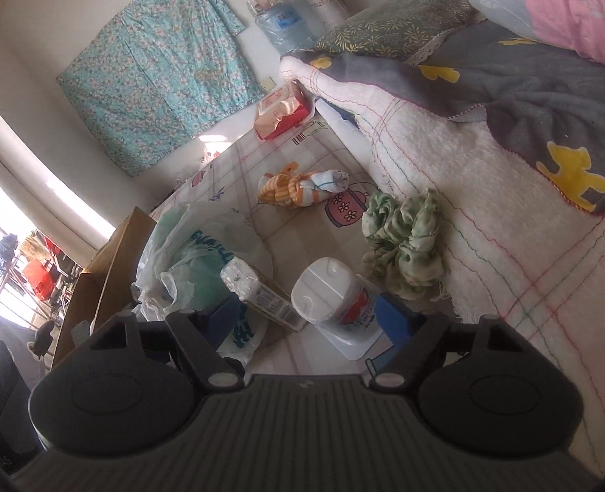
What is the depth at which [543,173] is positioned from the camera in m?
0.157

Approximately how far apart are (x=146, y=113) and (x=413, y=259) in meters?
2.095

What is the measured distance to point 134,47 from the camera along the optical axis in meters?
1.353

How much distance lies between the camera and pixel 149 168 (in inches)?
74.97

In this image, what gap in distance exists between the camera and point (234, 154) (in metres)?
0.653

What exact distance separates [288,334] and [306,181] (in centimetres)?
17.1

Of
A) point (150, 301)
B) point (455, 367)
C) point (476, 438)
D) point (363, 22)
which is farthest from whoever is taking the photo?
point (363, 22)

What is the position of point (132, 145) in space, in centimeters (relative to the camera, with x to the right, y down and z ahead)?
(-128.9, -63.9, 173.9)

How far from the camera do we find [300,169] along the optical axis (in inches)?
16.74

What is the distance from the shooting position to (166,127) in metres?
1.764

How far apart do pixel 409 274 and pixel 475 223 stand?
57 mm

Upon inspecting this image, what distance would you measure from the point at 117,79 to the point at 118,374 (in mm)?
2194

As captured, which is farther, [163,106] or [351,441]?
[163,106]

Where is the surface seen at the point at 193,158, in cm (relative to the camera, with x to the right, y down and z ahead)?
(-85.7, -55.5, 197.9)

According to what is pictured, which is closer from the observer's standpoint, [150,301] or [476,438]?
[476,438]

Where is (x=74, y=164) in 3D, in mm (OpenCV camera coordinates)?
(-1561, -453, 1388)

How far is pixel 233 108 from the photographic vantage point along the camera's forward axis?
5.968ft

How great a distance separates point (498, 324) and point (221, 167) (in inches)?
26.03

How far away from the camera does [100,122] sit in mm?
1571

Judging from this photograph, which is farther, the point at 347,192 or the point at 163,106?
the point at 163,106

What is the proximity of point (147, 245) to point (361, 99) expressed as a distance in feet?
1.104

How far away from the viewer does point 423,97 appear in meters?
0.249

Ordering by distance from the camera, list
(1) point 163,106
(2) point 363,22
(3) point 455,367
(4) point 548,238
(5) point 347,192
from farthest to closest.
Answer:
(1) point 163,106 → (2) point 363,22 → (5) point 347,192 → (4) point 548,238 → (3) point 455,367
